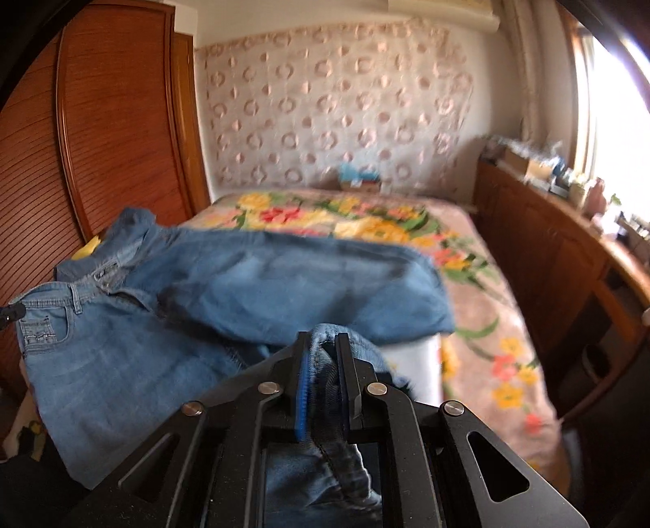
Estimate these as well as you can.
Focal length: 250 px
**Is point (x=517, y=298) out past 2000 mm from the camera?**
No

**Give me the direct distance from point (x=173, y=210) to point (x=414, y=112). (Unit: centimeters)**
Approx. 174.5 cm

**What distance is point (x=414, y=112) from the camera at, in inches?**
Approx. 58.5 in

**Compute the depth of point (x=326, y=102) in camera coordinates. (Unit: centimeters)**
Approx. 158.7 cm

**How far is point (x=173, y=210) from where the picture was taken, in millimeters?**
Approx. 1179 mm

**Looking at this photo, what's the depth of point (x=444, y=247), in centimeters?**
Approx. 78.3 cm

